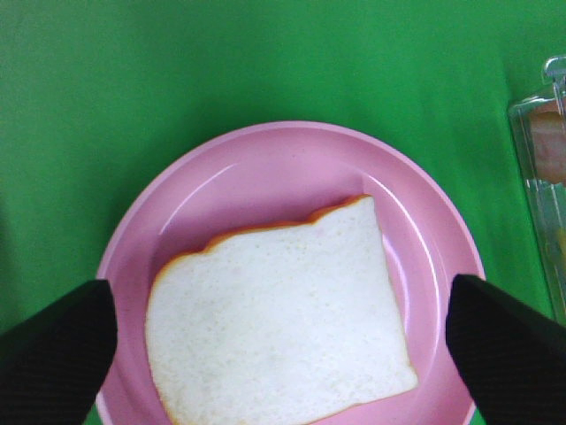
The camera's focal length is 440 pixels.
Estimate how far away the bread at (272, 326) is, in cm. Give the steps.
Actual size ≈ 12.7 cm
Opposite edges: (149, 361), (393, 293)
Size in pixels = √((393 - 149)² + (361 - 293)²) = 253 px
Depth = focal length · actual size / size in pixels = 440 · 12.7 / 253 = 22.1 cm
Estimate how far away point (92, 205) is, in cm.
22.6
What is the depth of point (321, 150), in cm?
24.1
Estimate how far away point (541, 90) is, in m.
0.266
